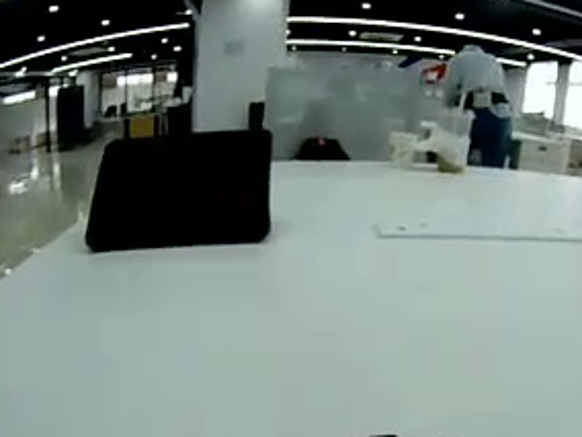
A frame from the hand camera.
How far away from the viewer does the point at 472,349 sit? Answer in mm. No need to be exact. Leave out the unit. 267
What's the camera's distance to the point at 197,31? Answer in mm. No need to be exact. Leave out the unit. 4757
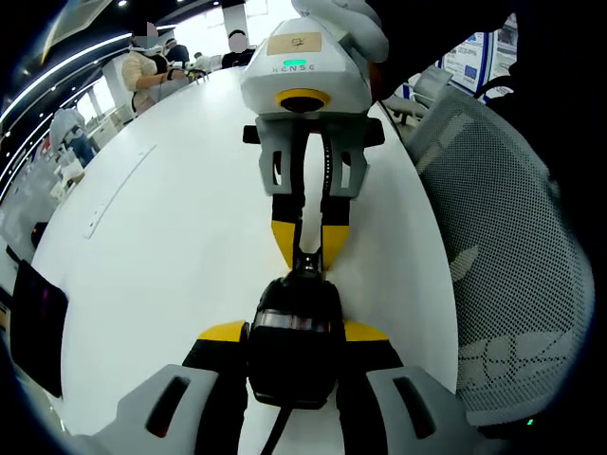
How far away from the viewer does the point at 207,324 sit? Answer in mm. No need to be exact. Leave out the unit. 160
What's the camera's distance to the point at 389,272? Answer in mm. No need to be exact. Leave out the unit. 184
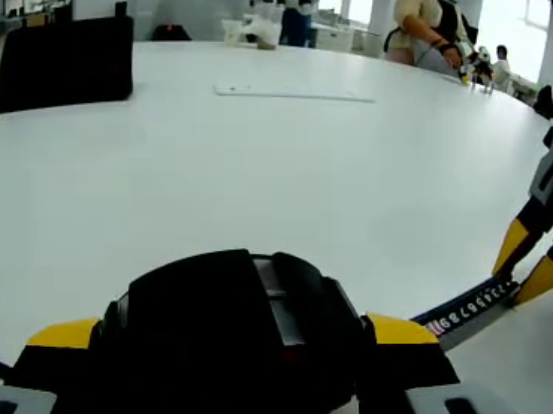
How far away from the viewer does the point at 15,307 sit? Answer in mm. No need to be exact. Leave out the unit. 131
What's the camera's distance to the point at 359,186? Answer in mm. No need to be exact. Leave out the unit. 299
